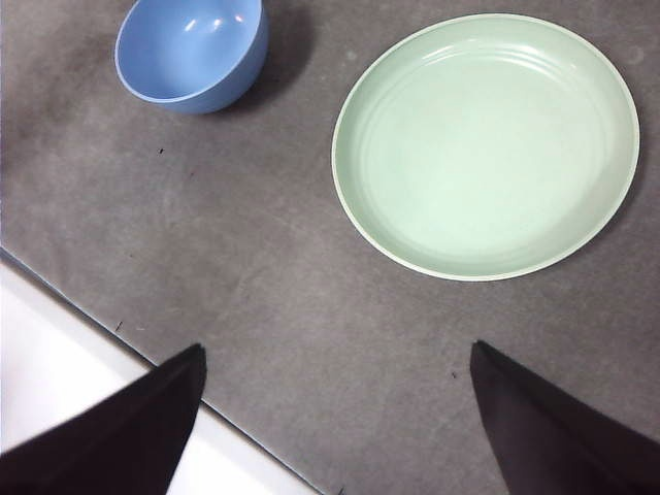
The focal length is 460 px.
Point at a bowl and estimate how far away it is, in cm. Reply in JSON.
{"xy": [192, 52], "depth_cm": 43.7}
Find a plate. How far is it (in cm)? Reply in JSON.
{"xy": [485, 144], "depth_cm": 34.1}
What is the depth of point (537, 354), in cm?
29.4
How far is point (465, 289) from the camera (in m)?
0.317
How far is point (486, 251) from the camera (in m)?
0.316
